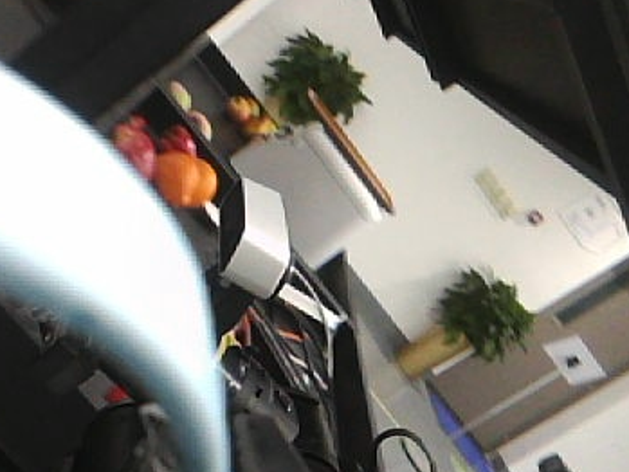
What depth does the camera see the spot at pixel 276,427 at? Use cm. No need to be exact. Say it as you would aloud. Answer: Eleven centimetres.
From this vantage point, how far off is the spot at pixel 78,166? Use cm. No need to be exact. Say it as you would aloud. Answer: Eight centimetres.
Out of the spot at pixel 222,453 and the spot at pixel 89,445, which one is the farther away? Answer: The spot at pixel 89,445.
So which is further, the spot at pixel 69,280 or the spot at pixel 118,173? Answer: The spot at pixel 118,173.
Distance of the spot at pixel 118,173 relative to the spot at pixel 276,427? Use cm. No need to be exact. Say it as you would aloud. Answer: Four centimetres.
How far away from the viewer does the spot at pixel 181,317 sit? Use cm. No need to be exact. Say it as you would aloud. Answer: Nine centimetres.
